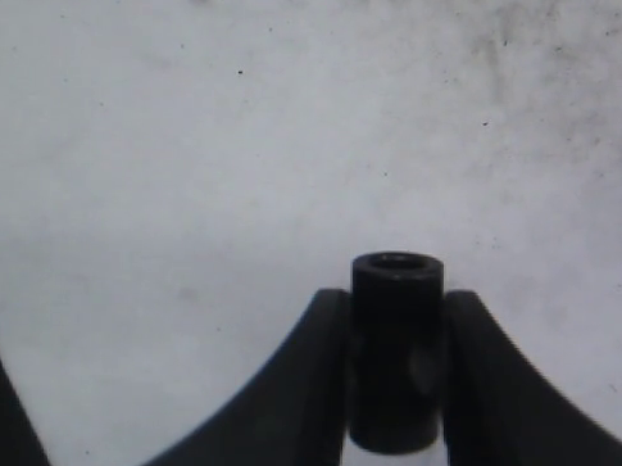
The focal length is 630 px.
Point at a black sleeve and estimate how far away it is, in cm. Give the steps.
Position in the image: (396, 349)
Edges: (397, 252), (397, 455)
Size in the image = 455 − 252 = 203 px
Actual size ≈ 3.5 cm
Depth = focal length × actual size / size in the image = 630 × 3.5 / 203 = 10.9 cm
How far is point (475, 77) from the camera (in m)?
0.286
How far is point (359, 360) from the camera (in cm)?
10.8
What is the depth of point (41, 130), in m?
0.243
